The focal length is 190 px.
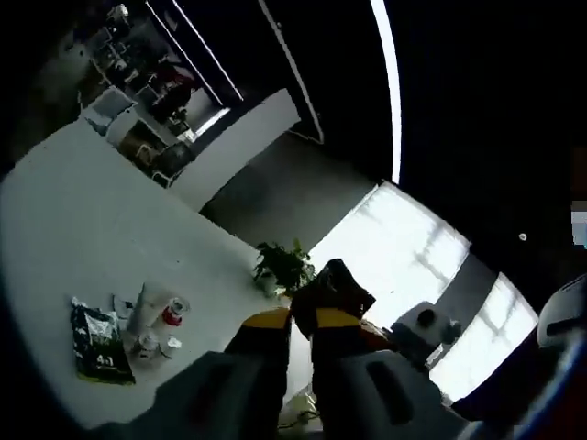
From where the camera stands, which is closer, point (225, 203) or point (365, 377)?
point (365, 377)

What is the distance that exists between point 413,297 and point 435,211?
3.963 ft

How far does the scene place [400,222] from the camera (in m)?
2.418

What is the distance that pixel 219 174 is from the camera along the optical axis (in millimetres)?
2856

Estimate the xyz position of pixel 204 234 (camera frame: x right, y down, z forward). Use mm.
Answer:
(-535, 82, 1023)

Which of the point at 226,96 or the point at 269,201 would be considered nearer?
the point at 269,201

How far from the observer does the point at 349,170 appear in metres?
3.059

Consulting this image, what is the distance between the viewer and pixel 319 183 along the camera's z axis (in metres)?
3.133

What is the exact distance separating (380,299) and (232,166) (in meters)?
2.889

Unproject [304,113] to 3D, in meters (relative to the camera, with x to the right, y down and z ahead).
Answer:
(0.133, -1.995, 3.230)

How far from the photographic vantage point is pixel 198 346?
0.373 m

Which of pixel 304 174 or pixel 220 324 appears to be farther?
pixel 304 174

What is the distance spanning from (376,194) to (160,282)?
112.94 inches

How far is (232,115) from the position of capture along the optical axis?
2.651m

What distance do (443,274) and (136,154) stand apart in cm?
390.6

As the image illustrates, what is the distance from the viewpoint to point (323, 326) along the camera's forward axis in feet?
0.251

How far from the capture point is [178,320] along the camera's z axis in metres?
0.265
